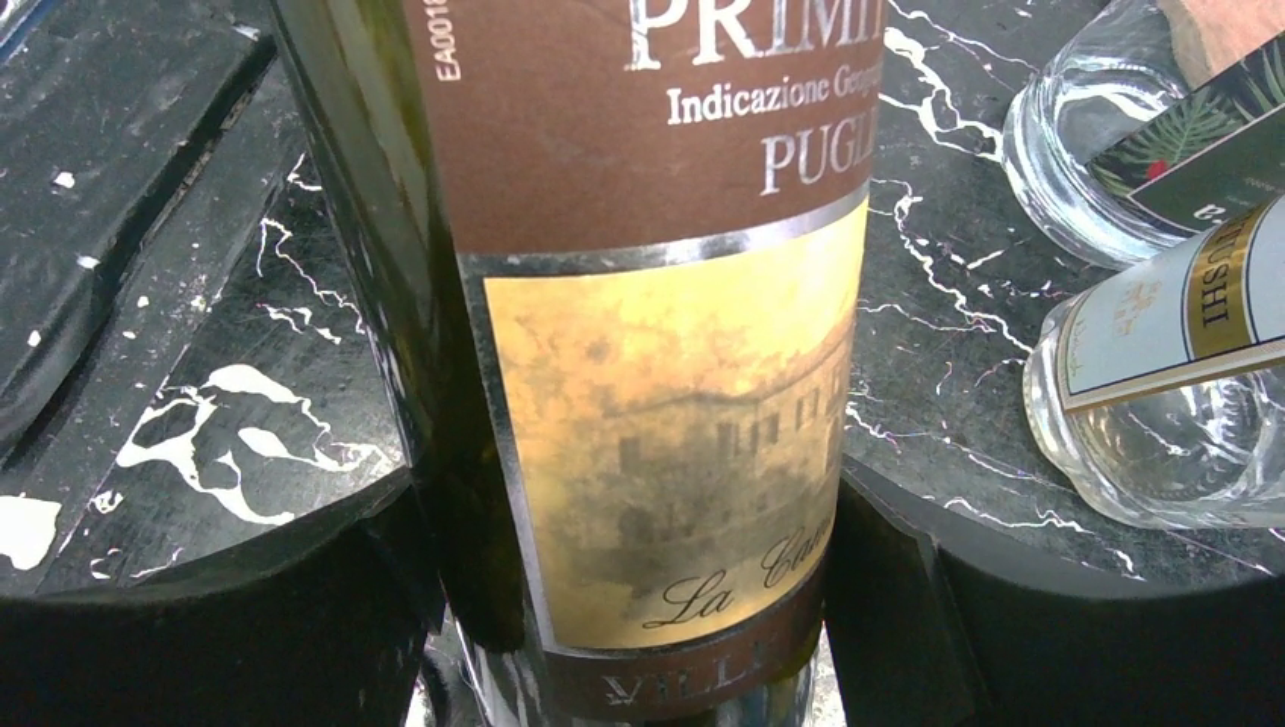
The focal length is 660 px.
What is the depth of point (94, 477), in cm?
19.4
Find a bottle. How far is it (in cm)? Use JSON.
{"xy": [1153, 379], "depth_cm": 17.8}
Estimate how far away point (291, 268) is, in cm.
20.8
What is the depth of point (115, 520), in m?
0.182
